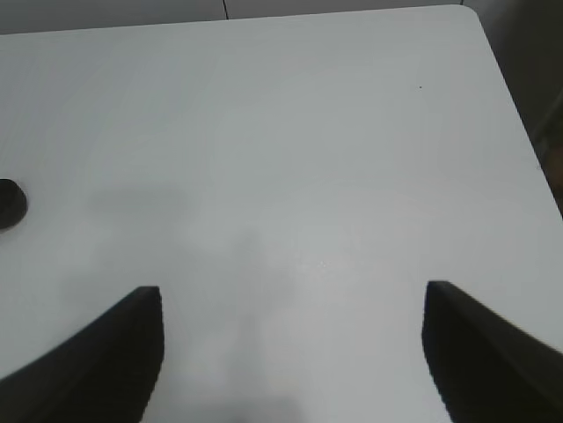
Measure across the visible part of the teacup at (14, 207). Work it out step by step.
True size ≈ 4.1 cm
Opposite edges: (14, 181), (14, 226)
Apparent size = 226 − 181 = 45 px
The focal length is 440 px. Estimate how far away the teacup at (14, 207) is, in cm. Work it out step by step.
Distance = focal length × true size ÷ apparent size = 440 × 4.1 ÷ 45 = 40.1 cm
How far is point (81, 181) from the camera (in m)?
0.448
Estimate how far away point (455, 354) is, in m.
0.081
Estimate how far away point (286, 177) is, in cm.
44.7
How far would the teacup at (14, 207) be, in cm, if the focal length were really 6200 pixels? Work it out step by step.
Distance = focal length × true size ÷ apparent size = 6200 × 4.1 ÷ 45 = 564.9 cm
